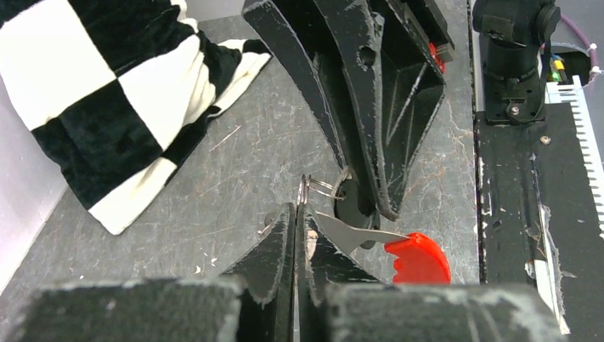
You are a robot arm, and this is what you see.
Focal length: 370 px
Q: Tell me which of the surface at x=358, y=96 and the surface at x=85, y=64 sits nearer to the lens. Reply in plain English.
A: It looks like the surface at x=358, y=96 is nearer.
Q: Tell me which of the surface at x=580, y=256 and the surface at x=290, y=144 sits nearer to the lens. Reply in plain English.
A: It looks like the surface at x=580, y=256 is nearer.
Q: Tell me which of the surface at x=525, y=166 and the surface at x=399, y=89 sits nearer to the lens. Reply in plain English.
A: It looks like the surface at x=399, y=89 is nearer.
Q: Quick sanity check: the surface at x=33, y=217 more than 10 in out from the camera? (yes/no)
A: Yes.
